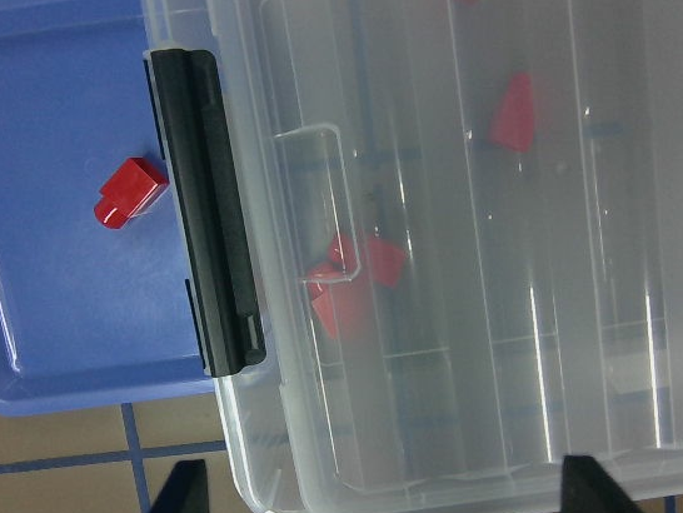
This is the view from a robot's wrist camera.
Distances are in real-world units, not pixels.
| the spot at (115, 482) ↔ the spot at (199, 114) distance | 410 millimeters |
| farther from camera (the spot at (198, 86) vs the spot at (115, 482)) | the spot at (115, 482) |
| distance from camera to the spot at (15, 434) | 501 millimeters |
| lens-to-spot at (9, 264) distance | 479 millimeters |
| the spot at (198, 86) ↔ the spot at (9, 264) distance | 343 millimeters |
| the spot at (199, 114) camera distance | 227 millimeters |
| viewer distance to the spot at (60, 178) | 468 millimeters |
